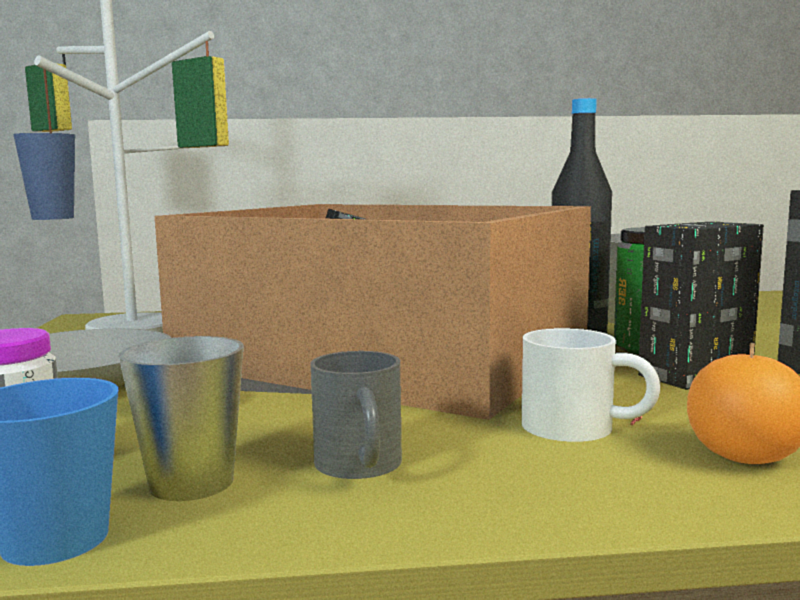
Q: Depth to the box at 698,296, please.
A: 0.687 metres from the camera.
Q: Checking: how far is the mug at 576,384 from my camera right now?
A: It's 0.563 metres away.
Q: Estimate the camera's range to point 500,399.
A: Somewhere near 0.641 metres.
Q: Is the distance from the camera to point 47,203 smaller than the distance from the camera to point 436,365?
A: no
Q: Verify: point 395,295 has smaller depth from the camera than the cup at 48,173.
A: yes
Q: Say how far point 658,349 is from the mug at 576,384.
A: About 0.203 metres, straight-line.
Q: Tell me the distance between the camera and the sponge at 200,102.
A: 0.880 metres, roughly.
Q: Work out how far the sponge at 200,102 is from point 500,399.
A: approx 0.529 metres
